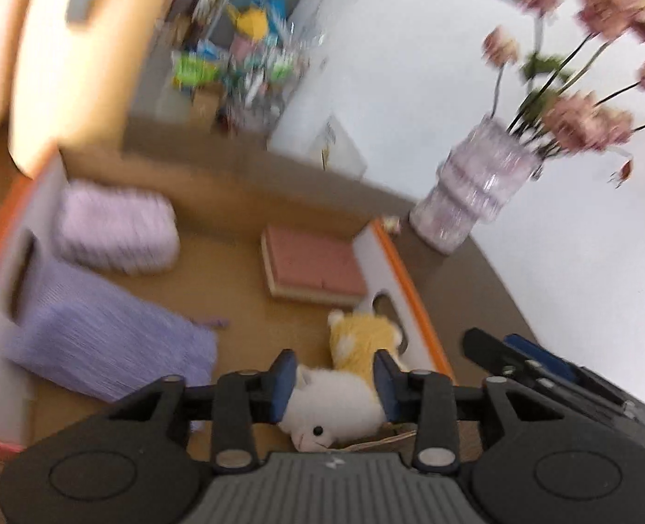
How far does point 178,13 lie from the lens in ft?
10.17

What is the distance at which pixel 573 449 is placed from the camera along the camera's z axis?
0.157 feet

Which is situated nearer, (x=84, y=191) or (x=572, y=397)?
(x=572, y=397)

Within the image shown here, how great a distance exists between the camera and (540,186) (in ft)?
2.04

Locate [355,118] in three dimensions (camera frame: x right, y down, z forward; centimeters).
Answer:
(12.5, -56.2, 127.7)

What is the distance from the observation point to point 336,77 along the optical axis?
1457 mm

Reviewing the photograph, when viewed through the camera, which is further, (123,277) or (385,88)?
(385,88)

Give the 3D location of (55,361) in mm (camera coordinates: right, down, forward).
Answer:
(-153, 55, 148)

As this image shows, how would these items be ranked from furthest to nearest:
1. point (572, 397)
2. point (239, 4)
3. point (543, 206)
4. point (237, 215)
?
1. point (239, 4)
2. point (543, 206)
3. point (237, 215)
4. point (572, 397)

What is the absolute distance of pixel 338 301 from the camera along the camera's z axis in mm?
337

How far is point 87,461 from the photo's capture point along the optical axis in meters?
0.05

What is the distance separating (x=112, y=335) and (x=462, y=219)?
533mm

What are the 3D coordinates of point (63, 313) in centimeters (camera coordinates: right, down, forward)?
(-15.3, 2.9, 16.1)

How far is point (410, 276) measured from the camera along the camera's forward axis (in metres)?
0.48

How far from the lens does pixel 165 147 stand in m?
0.39

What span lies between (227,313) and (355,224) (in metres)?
0.17

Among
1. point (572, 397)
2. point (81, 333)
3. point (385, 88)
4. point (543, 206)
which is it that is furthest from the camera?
point (385, 88)

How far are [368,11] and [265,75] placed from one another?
26.53 inches

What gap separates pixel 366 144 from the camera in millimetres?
1197

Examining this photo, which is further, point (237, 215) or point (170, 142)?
point (170, 142)

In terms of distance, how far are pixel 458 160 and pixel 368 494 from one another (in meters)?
0.56

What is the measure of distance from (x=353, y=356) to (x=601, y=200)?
592 mm

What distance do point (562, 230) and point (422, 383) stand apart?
0.67 meters
